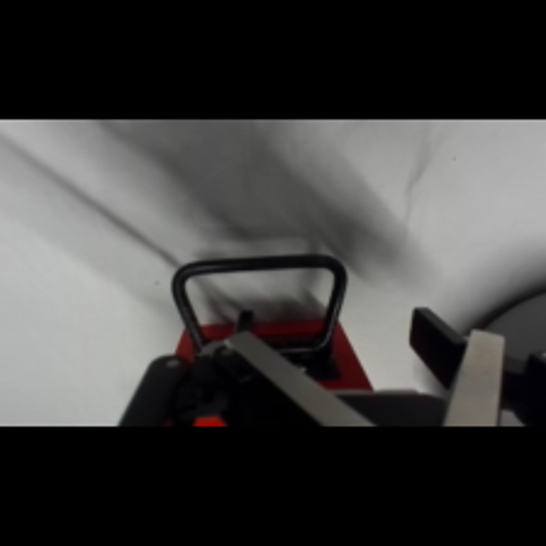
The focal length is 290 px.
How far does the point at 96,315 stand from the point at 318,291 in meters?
0.162

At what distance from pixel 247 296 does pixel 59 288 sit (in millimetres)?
129

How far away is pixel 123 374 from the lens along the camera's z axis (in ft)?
0.790

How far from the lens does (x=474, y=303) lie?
0.225m

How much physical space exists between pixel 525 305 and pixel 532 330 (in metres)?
0.029

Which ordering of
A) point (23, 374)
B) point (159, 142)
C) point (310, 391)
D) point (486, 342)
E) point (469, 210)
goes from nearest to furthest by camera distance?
point (310, 391) → point (486, 342) → point (159, 142) → point (469, 210) → point (23, 374)

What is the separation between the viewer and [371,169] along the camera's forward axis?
17.7 centimetres

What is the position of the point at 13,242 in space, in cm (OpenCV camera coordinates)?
(-16.5, -2.2, 18.7)

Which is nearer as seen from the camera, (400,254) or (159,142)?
(159,142)

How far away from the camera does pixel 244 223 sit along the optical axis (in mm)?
188

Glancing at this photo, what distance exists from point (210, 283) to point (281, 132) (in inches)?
4.23

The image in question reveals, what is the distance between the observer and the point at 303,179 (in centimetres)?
17.8

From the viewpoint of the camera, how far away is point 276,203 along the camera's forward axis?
18.4 cm

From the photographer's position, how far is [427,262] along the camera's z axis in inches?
8.17

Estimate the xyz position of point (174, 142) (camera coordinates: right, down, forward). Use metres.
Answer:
(-0.056, -0.075, 0.165)

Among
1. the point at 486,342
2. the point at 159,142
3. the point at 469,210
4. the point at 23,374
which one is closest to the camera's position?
the point at 486,342

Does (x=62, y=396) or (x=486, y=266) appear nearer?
(x=486, y=266)

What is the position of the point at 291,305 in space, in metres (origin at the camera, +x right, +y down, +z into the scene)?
(0.013, 0.022, 0.219)

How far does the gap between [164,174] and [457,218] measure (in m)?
0.187

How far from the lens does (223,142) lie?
0.546 feet

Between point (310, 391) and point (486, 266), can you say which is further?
point (486, 266)

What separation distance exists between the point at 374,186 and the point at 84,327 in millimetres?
226

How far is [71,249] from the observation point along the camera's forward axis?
19.1 centimetres
